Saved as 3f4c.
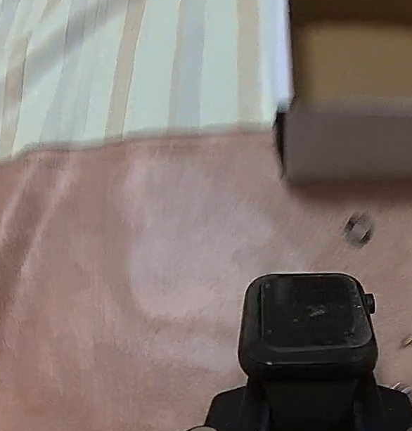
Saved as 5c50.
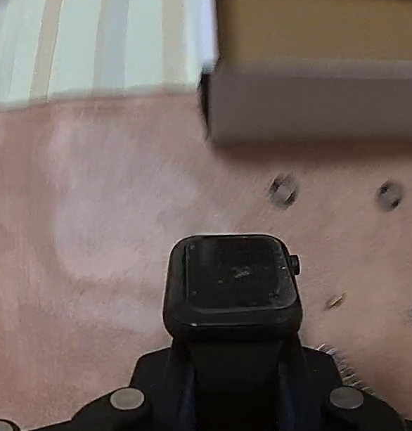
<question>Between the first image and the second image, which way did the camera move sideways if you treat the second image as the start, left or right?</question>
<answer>left</answer>
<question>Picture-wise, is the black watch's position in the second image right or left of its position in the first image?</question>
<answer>left</answer>
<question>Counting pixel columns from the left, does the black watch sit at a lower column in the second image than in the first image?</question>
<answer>yes</answer>
